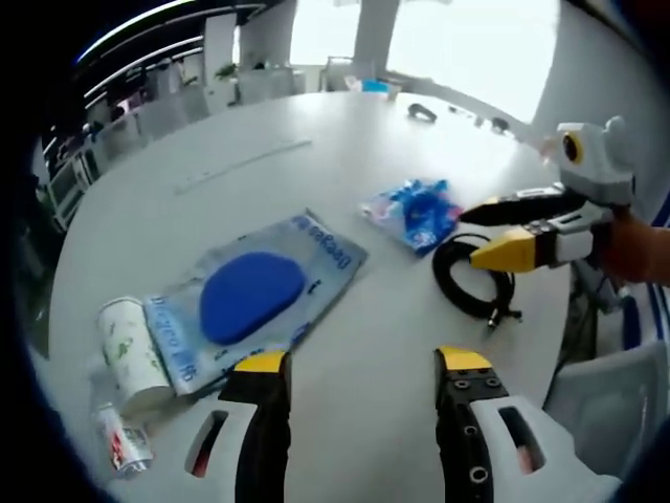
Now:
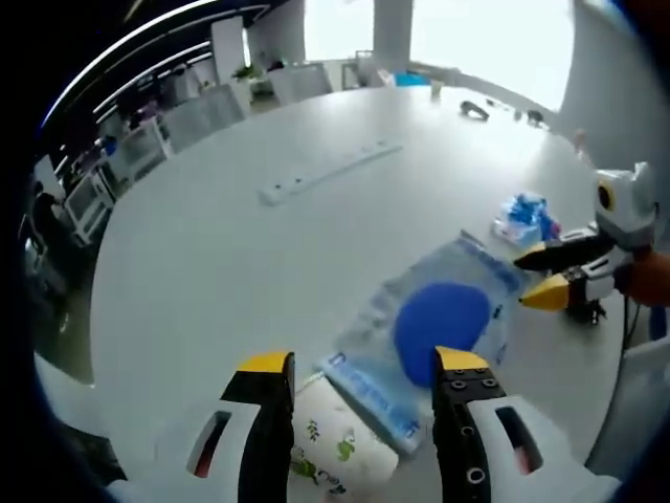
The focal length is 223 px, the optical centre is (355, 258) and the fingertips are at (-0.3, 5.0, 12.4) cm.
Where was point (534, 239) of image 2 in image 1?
[402, 220]
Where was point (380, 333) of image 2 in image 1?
[194, 289]
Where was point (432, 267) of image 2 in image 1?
[259, 239]
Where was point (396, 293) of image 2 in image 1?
[217, 258]
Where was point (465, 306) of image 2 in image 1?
[276, 278]
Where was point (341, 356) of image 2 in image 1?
[161, 299]
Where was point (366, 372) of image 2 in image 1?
[174, 316]
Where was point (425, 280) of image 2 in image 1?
[246, 250]
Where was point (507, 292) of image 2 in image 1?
[335, 268]
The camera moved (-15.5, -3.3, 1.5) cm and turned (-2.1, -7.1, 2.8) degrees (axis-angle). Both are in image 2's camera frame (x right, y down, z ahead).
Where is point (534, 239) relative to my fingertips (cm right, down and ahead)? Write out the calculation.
Match in image 1: (402, 220)
Lens distortion: too large to triangulate
Depth ≈ 21.7 cm
Right of the camera ≈ 22.9 cm
Down from the camera ≈ -2.4 cm
Offset = (right, down, depth) - fingertips = (22.9, -2.4, 21.7) - (-0.3, 5.0, 12.4) = (23.2, -7.4, 9.3) cm
Would closing now pinch that exact spot? no
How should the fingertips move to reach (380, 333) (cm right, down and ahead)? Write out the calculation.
Match in image 1: (194, 289)
Lens distortion: too large to triangulate
Depth ≈ 17.8 cm
Right of the camera ≈ 2.1 cm
Down from the camera ≈ 6.3 cm
Offset = (right, down, depth) - fingertips = (2.1, 6.3, 17.8) - (-0.3, 5.0, 12.4) = (2.4, 1.3, 5.4) cm
Would closing now pinch that exact spot? no
